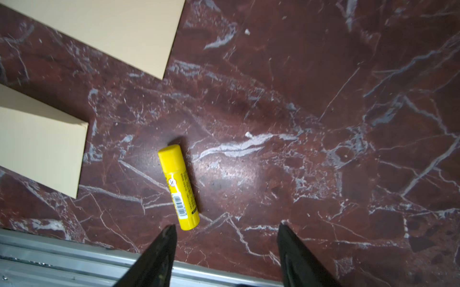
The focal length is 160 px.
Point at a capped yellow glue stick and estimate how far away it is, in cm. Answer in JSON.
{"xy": [178, 187], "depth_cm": 18.7}
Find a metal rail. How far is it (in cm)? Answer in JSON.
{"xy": [74, 258], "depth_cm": 25.9}
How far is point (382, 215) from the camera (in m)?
0.202
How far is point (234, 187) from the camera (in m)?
0.209
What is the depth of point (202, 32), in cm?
17.0
